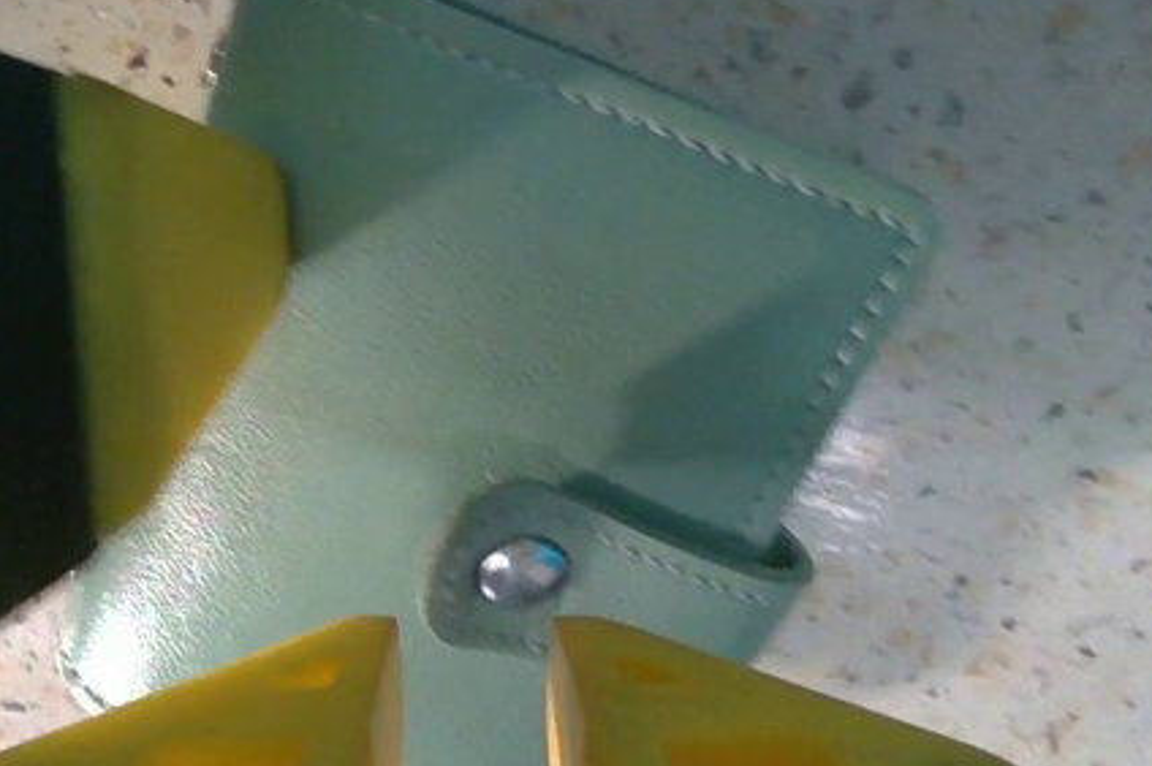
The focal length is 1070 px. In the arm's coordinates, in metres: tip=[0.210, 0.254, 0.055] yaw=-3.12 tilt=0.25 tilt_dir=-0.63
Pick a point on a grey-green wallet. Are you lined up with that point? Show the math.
Grey-green wallet: at (571, 340)
Spot straight below the gripper: (515, 531)
Error right in the image ~ 0.005 m
Error up in the image ~ 0.022 m
Image right, in the arm's axes = (cos(yaw), sin(yaw)) = (cos(-3.12), sin(-3.12)) = (-1.000, -0.022)
Image up, in the arm's axes = (-sin(yaw), cos(yaw)) = (0.022, -1.000)
Move = error right * image right + error up * image up = 0.005 * (-1.000, -0.022) + 0.022 * (0.022, -1.000) = (-0.005, -0.022) m
Target = tip + move = (0.210, 0.254) + (-0.005, -0.022) = (0.205, 0.232) m
Distance to move = sqrt((-0.005)**2 + (-0.022)**2) = 0.023 m
Lined up (within 0.02 m)? 0.023 >= 0.02, so no
